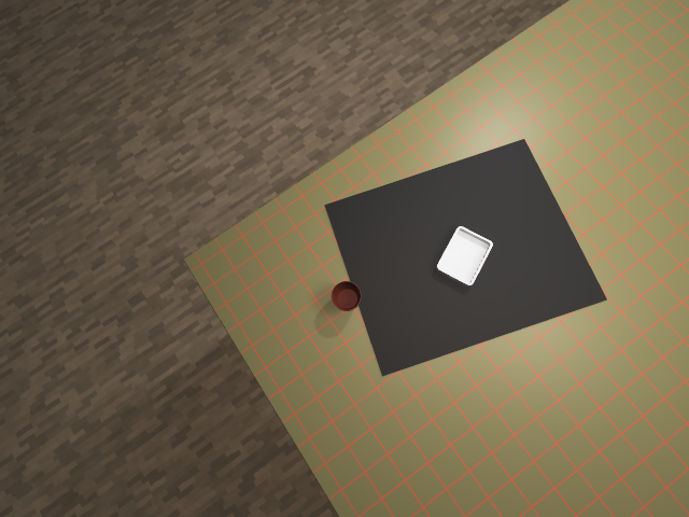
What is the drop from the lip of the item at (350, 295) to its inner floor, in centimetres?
5
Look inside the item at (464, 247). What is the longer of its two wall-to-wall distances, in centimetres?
11
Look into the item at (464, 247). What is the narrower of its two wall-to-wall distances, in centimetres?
8
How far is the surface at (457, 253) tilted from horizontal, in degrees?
0
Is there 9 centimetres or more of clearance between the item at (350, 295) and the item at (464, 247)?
yep
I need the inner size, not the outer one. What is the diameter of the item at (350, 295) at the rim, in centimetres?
6
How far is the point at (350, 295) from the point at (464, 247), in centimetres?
28
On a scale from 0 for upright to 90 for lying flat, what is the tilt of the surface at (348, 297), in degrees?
90
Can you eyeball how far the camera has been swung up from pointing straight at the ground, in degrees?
15
